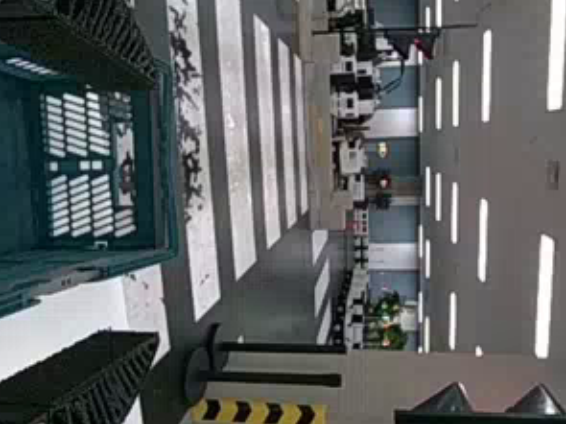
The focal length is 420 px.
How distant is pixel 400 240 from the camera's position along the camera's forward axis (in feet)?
42.344

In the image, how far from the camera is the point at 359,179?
11226 millimetres

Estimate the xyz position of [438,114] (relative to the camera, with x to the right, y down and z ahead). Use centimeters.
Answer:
(378.8, -238.7, 984.4)

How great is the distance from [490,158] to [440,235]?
14.513 ft

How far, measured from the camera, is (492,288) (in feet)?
18.428

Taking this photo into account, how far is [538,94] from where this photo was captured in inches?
155.04

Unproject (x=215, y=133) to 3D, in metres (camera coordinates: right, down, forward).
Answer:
(-0.460, -0.549, 2.942)

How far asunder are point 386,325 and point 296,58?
7277 mm

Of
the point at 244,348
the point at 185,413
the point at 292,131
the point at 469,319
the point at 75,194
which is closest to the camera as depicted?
the point at 75,194

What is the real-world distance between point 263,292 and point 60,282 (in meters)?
3.834

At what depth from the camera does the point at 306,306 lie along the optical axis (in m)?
6.146

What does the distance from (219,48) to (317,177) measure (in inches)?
156.44

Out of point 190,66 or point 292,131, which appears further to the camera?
point 292,131

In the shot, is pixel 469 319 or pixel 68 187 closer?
pixel 68 187

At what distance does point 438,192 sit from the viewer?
10.053 meters

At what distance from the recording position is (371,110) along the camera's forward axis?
9.609 metres

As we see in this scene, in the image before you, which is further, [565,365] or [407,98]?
[407,98]

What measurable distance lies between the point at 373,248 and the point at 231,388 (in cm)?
1110.3

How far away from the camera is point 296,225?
18.381 feet

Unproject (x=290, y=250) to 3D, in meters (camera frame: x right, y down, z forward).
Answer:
(0.107, 0.480, 5.231)

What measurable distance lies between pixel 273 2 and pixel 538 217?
358.3 cm

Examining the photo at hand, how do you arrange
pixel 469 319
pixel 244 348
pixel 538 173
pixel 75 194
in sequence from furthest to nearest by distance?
pixel 469 319 → pixel 538 173 → pixel 244 348 → pixel 75 194

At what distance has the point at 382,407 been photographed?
7.751 feet
